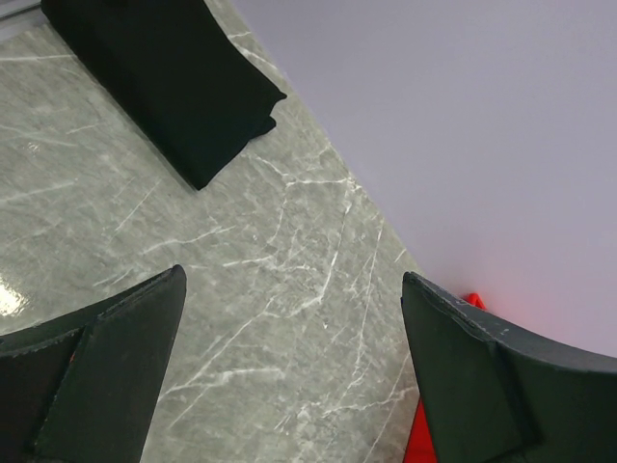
the point at x=406, y=234 distance from viewpoint ... 786 millimetres
the point at x=455, y=89 observed depth ... 555 millimetres
straight-line distance the point at x=455, y=89 to the point at x=196, y=435 ... 567 millimetres
